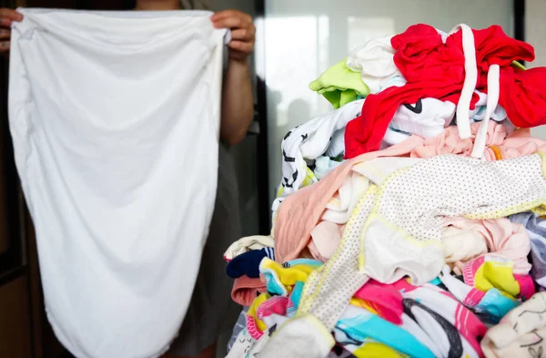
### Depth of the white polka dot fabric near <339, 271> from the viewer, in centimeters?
78.1 cm

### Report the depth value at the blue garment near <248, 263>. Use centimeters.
92.3 cm

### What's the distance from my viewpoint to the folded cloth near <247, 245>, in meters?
1.013 m

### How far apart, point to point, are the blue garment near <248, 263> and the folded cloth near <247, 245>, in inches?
3.6 in

